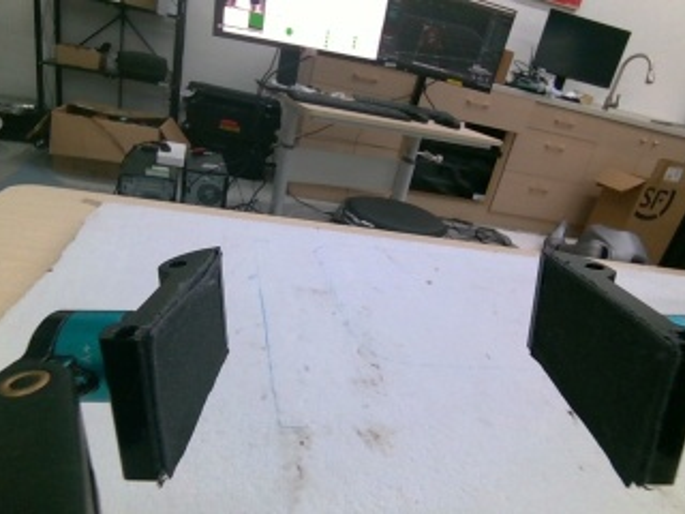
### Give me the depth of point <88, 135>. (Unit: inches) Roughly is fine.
About 88 in.

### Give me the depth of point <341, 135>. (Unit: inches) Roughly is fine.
About 96 in.

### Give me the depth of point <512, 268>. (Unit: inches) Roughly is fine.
About 19 in.

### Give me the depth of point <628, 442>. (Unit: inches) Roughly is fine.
About 3 in.

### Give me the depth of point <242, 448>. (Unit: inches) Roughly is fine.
About 8 in.

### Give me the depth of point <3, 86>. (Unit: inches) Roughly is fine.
About 102 in.

